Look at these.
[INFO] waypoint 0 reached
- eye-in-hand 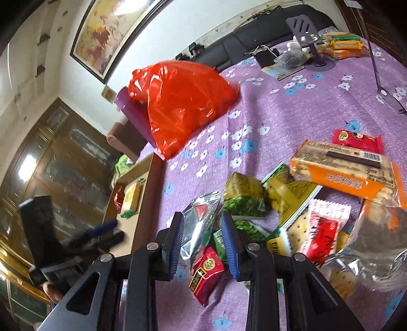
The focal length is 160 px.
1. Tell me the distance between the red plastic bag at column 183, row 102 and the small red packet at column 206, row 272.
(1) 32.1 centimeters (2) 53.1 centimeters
1
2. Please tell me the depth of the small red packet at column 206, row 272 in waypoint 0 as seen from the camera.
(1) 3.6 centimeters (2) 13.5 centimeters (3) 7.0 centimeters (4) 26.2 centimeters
2
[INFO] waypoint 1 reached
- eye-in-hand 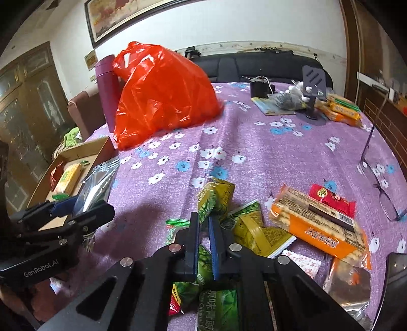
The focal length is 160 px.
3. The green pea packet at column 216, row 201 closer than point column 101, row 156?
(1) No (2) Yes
2
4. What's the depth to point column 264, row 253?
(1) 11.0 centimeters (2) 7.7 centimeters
1
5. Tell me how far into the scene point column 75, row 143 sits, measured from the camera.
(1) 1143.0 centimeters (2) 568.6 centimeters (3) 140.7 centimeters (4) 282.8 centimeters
3
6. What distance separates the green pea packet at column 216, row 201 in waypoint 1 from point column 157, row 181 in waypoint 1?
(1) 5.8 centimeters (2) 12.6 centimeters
2
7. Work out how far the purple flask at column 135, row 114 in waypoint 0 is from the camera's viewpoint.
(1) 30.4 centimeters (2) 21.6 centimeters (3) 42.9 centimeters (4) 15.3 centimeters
3
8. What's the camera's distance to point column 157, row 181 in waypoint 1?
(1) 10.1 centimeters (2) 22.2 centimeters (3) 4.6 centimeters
2
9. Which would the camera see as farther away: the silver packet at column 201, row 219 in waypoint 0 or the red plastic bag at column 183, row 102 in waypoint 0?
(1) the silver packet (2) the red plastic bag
2
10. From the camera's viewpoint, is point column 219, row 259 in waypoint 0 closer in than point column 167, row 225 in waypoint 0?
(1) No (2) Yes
2
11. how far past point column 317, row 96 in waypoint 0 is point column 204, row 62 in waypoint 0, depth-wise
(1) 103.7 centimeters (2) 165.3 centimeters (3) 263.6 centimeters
1
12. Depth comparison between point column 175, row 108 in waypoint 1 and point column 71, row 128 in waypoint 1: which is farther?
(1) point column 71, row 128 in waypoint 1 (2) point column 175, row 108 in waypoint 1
1
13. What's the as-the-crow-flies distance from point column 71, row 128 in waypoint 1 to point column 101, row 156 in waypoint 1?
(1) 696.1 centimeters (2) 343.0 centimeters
2
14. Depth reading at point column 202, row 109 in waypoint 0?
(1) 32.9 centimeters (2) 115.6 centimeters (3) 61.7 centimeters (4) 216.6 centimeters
1
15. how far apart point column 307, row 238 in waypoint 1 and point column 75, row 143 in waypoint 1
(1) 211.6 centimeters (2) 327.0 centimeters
1
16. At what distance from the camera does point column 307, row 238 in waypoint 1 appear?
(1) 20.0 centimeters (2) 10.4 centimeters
2
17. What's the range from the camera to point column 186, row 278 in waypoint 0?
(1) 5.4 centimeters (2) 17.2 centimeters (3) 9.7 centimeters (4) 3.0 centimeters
2
